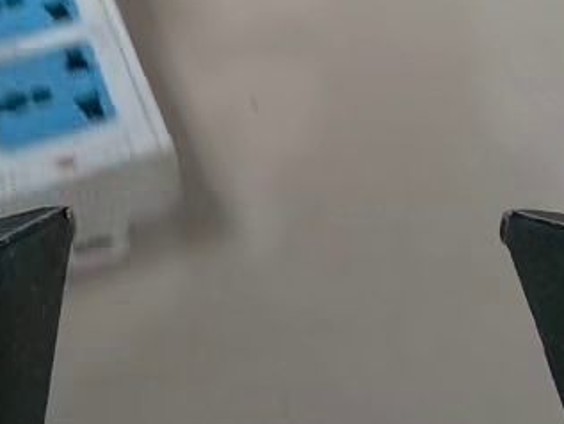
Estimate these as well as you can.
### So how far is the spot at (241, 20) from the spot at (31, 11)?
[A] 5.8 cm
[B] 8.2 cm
[B] 8.2 cm

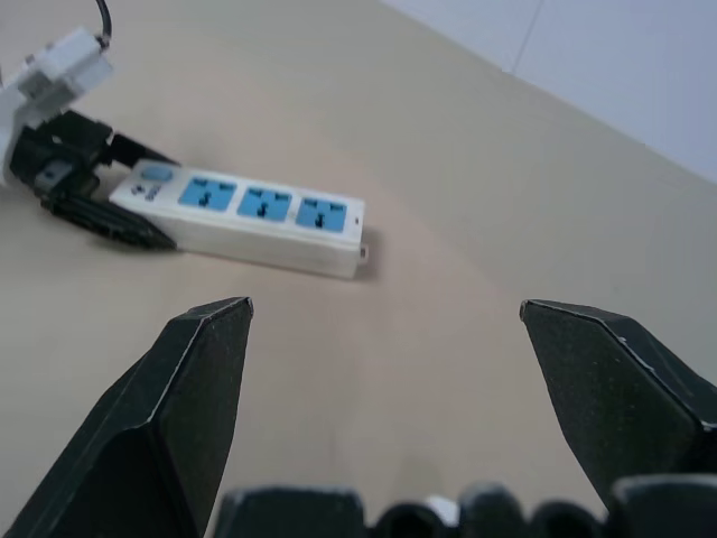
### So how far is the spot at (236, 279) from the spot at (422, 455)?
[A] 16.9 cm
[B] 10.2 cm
[A] 16.9 cm

